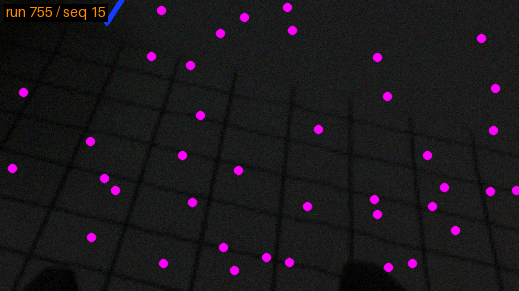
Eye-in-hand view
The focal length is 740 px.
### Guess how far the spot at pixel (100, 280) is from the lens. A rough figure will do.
420 millimeters

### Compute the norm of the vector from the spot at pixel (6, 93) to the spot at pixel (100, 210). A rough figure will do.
129 millimeters

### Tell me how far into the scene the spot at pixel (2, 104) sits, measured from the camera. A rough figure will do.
511 millimeters

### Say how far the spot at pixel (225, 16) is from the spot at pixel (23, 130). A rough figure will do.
179 millimeters

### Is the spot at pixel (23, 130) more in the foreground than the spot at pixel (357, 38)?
yes

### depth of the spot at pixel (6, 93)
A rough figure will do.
521 millimeters

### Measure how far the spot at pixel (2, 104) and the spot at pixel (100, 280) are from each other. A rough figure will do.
167 millimeters

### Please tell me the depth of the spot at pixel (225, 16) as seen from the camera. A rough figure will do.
573 millimeters

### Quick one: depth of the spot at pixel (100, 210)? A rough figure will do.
460 millimeters

